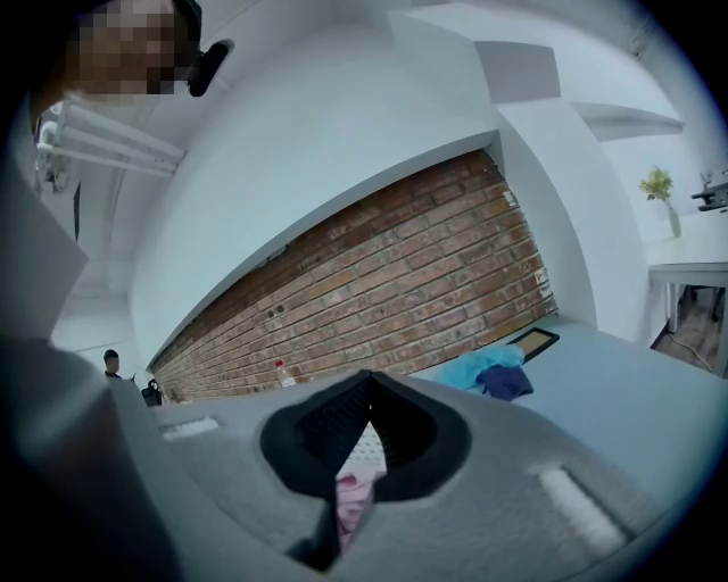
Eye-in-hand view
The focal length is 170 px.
(1) Depth estimate for the spot at pixel 345,300, please.
a. 48 in
b. 26 in
Solution: b.
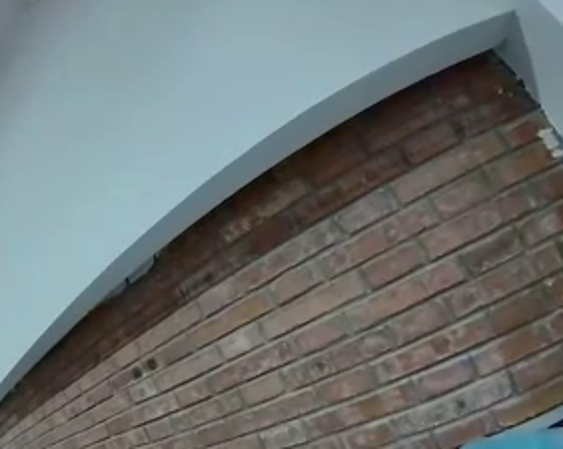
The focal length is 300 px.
(2) Depth estimate for the spot at pixel 194,110, please.
a. 12 in
b. 24 in
Solution: b.
